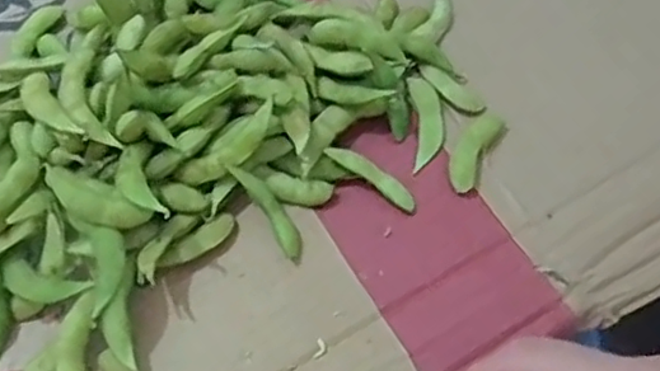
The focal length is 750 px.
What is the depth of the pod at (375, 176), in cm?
31.5
